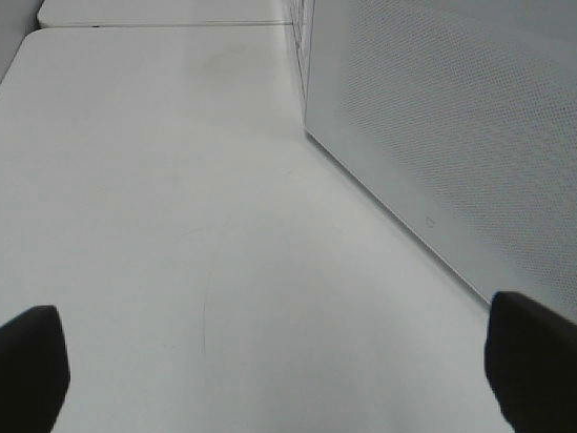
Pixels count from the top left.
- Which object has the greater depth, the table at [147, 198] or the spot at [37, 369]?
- The table at [147, 198].
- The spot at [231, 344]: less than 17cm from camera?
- no
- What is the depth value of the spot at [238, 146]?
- Roughly 54.5cm from the viewpoint.
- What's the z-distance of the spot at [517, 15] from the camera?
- Depth: 29.9cm.
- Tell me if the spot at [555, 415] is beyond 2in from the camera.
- yes
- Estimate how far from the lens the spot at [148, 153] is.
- The depth is 53.5cm.
